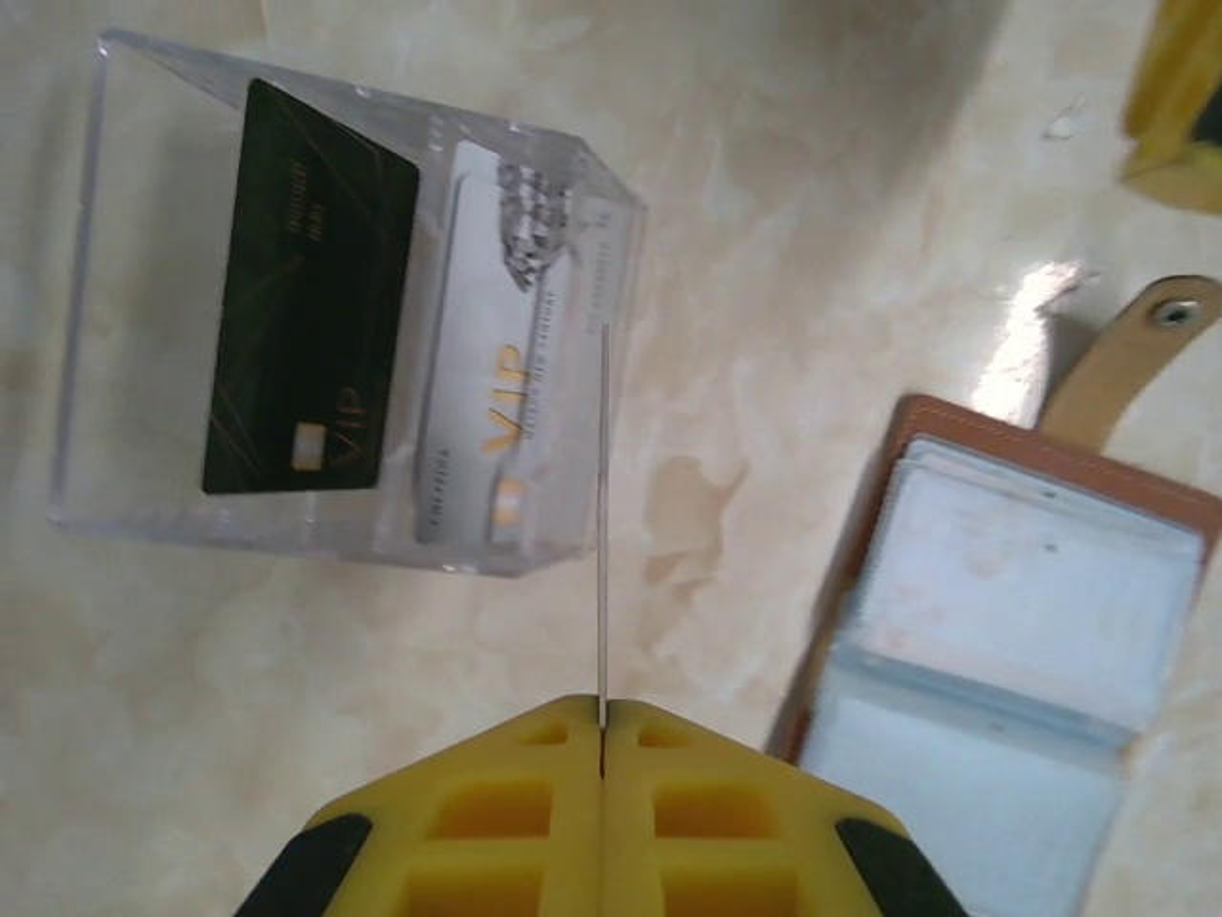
Would it be wrong to say the dark card located at (316,287) is in the left half of the picture?
a. yes
b. no
Answer:
b
If the pale VIP card located at (506,325) started tipping sideways toward the dark card located at (316,287), which side of the pale VIP card located at (506,325), left or right as the camera sees it, would need a brace?
a. right
b. left
Answer:
b
